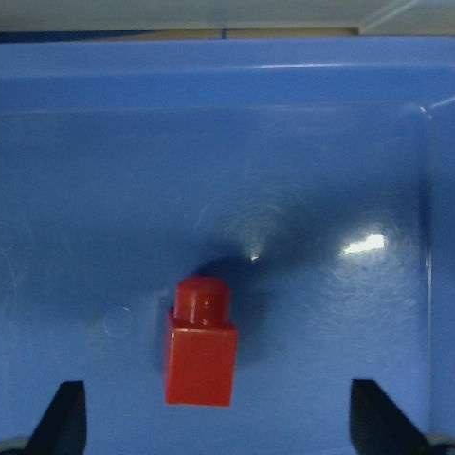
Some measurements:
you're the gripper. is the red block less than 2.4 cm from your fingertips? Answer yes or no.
no
